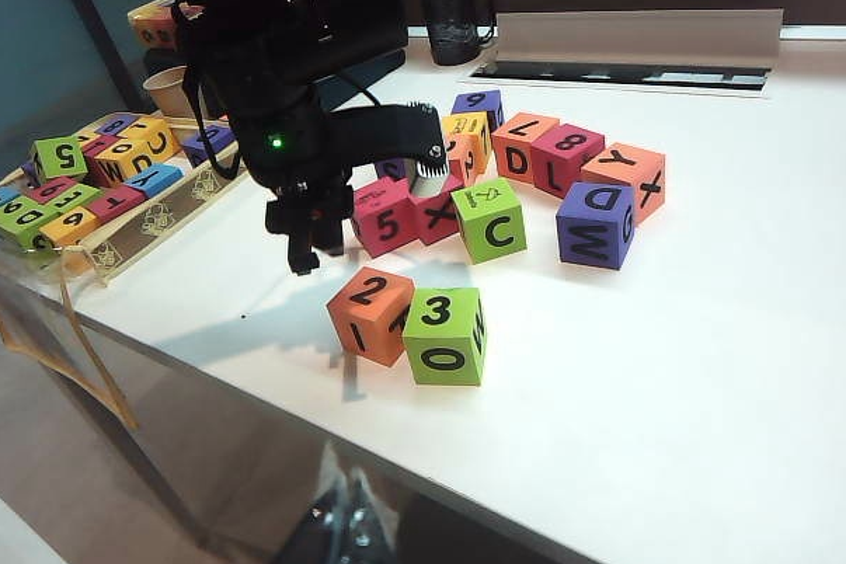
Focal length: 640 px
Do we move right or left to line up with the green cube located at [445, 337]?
right
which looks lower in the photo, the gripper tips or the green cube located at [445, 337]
the gripper tips
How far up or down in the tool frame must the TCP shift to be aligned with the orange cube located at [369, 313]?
21.4 cm down
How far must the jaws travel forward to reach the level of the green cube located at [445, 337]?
27.8 cm
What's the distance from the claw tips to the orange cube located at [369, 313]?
38.1 cm
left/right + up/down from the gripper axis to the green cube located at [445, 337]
3.1 cm right; 20.5 cm down
